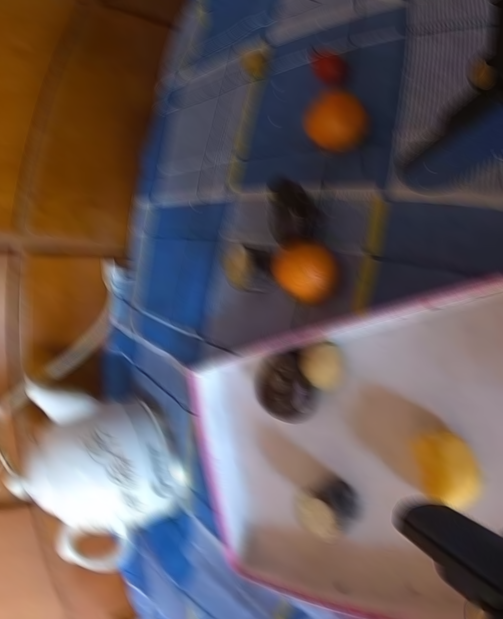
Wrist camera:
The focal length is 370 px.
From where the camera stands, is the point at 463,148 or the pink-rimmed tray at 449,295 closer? The point at 463,148.
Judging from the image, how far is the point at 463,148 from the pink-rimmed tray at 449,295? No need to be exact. 9 centimetres.
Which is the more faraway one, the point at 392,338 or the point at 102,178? The point at 102,178.
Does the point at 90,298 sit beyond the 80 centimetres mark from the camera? Nope.
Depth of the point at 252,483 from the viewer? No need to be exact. 29 centimetres.
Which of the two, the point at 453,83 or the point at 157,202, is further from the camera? The point at 157,202.
